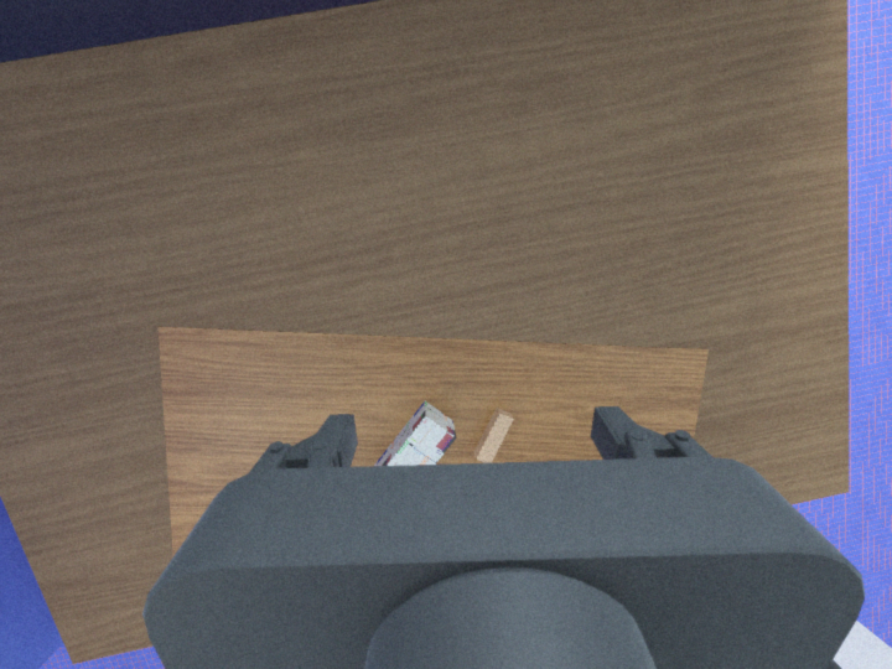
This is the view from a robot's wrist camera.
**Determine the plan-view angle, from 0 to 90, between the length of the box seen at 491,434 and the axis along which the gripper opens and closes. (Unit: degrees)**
63°

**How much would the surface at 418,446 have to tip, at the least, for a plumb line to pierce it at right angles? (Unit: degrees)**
0°

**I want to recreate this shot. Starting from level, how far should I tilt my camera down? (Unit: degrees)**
80°

